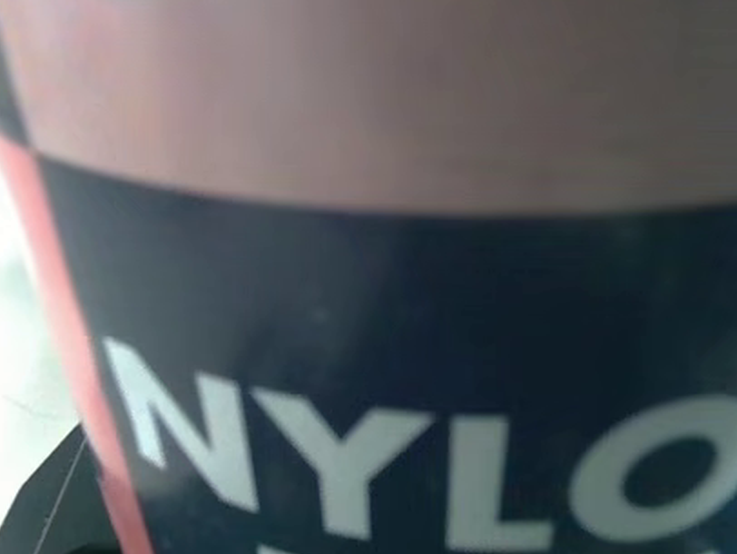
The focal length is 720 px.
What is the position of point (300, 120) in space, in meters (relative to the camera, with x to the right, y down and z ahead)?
(-0.003, -0.008, 0.035)

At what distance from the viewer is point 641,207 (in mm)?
36

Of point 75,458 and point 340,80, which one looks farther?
point 75,458

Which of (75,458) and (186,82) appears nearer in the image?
(186,82)

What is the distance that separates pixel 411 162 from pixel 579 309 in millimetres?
12

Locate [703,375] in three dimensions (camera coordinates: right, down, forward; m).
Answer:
(0.019, 0.006, 0.041)

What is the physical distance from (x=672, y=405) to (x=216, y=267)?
0.091 ft

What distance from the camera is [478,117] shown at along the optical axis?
34 mm

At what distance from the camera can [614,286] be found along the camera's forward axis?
0.038 m

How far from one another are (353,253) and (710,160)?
18mm

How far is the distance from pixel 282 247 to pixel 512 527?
2.4cm

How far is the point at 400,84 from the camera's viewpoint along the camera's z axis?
3.4 cm

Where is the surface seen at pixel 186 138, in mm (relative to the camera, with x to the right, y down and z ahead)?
(-9, -7, 37)

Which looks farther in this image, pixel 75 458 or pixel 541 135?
pixel 75 458

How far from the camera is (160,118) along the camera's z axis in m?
0.037

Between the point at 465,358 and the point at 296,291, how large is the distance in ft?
0.033

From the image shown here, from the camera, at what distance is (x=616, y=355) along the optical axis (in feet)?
0.131

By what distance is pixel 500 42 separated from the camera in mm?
33

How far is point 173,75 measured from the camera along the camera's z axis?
0.118ft

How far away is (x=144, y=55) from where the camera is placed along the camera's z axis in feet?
0.118
